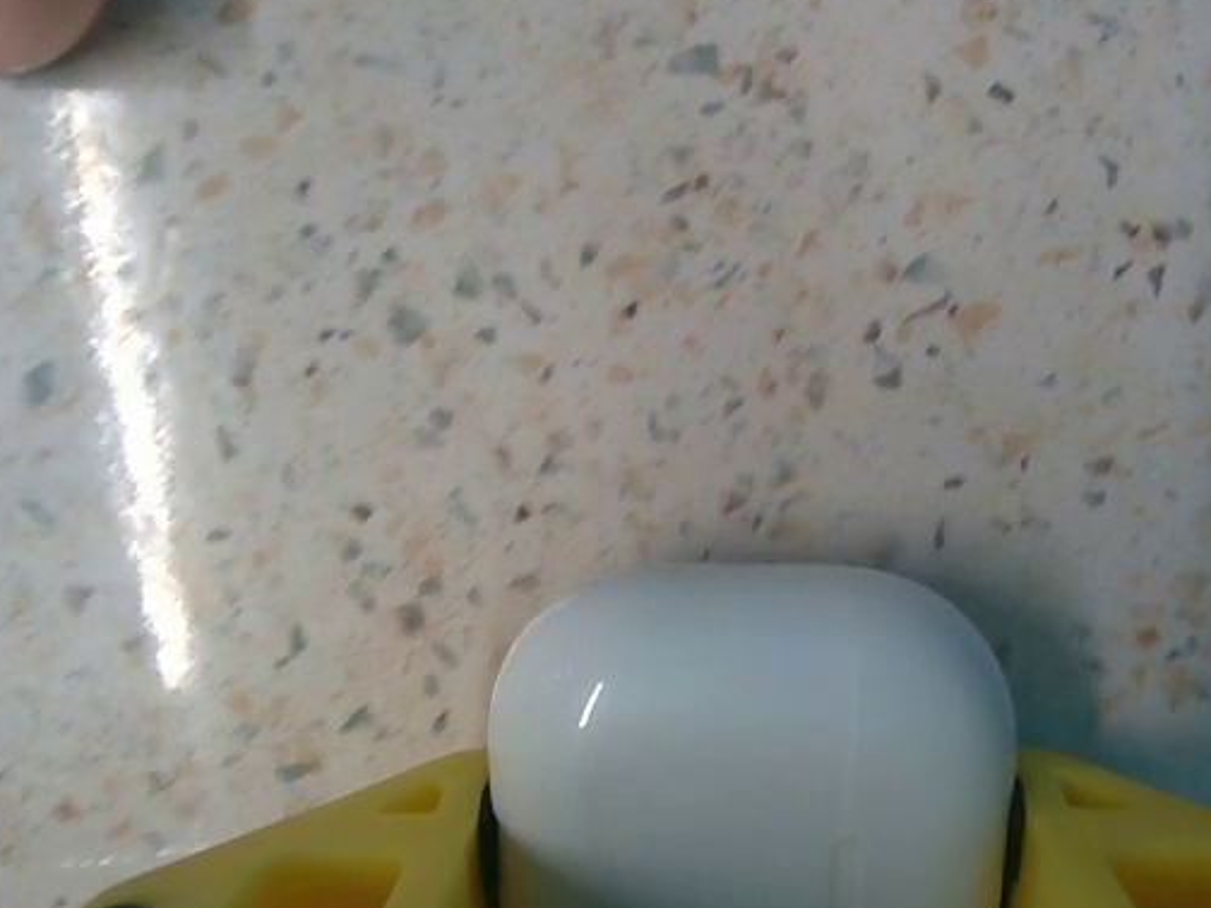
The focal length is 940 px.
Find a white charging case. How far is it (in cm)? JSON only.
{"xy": [750, 762], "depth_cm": 7.2}
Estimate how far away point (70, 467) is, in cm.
8.9
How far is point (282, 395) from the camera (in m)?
0.088
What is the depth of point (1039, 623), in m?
0.095
